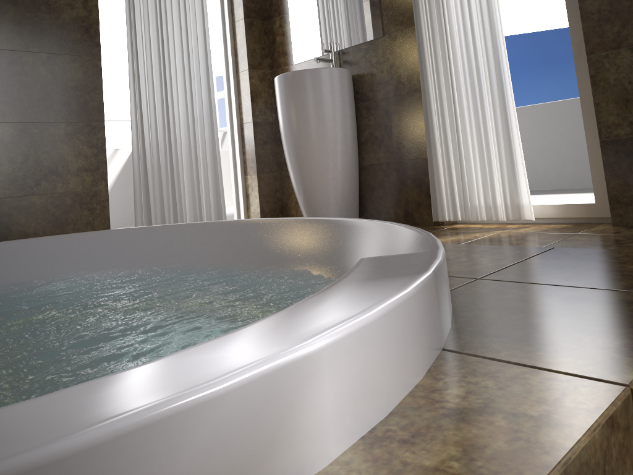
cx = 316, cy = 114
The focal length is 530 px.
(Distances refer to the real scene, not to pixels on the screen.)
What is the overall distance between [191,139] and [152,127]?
266mm

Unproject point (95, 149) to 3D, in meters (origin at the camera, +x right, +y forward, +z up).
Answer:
(-1.17, 2.84, -0.19)

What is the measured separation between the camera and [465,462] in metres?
0.38

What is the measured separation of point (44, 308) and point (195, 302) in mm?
390

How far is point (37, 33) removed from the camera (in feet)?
8.92

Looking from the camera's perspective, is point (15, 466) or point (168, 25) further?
point (168, 25)

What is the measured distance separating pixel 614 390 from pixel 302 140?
2.47 m

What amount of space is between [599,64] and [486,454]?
217cm

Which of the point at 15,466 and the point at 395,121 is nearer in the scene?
the point at 15,466

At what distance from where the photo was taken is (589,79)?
2.35 meters

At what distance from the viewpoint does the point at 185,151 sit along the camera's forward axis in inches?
125

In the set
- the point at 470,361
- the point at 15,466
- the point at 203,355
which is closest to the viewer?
the point at 15,466

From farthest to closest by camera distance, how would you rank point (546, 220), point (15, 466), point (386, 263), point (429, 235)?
point (546, 220)
point (429, 235)
point (386, 263)
point (15, 466)

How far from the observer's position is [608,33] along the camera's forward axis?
7.23ft

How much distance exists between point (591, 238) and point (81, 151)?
239cm

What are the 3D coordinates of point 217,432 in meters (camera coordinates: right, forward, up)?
(-0.06, 0.33, -0.20)

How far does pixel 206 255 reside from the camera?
5.49 ft

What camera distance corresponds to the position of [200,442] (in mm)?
321

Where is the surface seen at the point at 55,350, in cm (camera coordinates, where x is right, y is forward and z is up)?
(-43, 89, -39)

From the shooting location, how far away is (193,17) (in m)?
3.33

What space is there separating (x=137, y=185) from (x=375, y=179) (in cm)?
133

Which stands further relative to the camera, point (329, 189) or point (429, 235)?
point (329, 189)

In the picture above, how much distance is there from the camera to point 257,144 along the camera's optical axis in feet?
11.8
